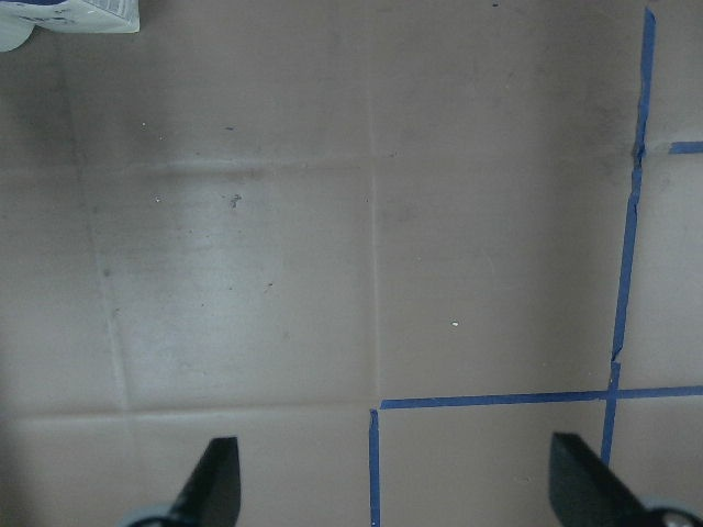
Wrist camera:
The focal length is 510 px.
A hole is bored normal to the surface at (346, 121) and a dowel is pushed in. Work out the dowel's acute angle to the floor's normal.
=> Approximately 0°.
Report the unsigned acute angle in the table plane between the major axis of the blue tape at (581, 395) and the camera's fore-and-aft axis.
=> Approximately 89°.
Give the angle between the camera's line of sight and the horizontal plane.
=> Approximately 74°.
